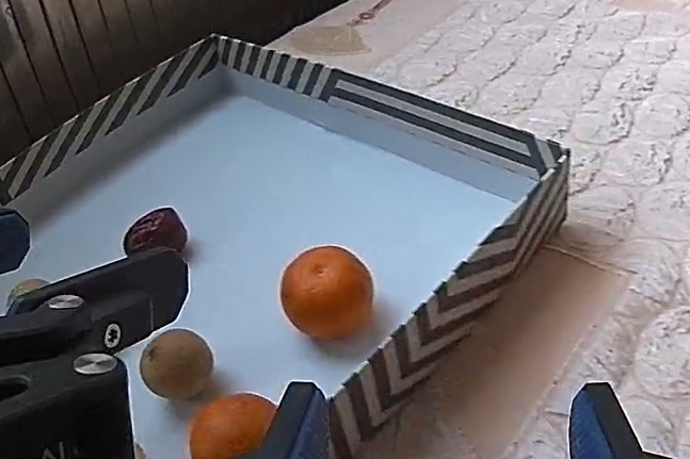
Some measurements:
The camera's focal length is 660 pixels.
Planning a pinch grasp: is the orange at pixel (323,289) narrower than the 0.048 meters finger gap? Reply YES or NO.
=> YES.
